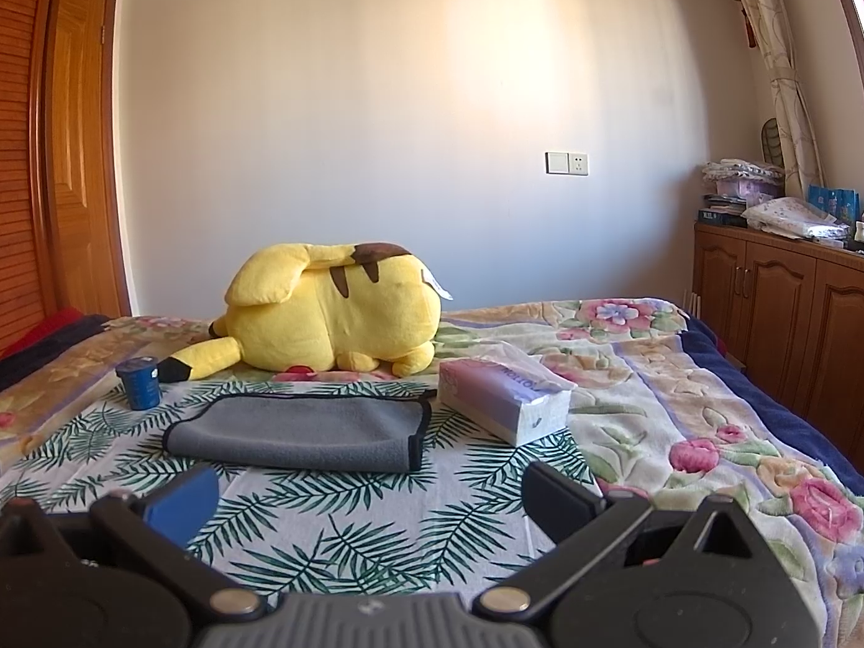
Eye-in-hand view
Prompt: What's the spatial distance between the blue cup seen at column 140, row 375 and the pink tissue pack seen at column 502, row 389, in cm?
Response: 48.0

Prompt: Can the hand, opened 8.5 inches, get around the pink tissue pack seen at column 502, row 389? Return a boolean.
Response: true

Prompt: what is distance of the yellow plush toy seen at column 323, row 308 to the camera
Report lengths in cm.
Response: 76.6

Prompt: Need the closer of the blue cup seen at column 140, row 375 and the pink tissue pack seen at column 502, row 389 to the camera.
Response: pink tissue pack

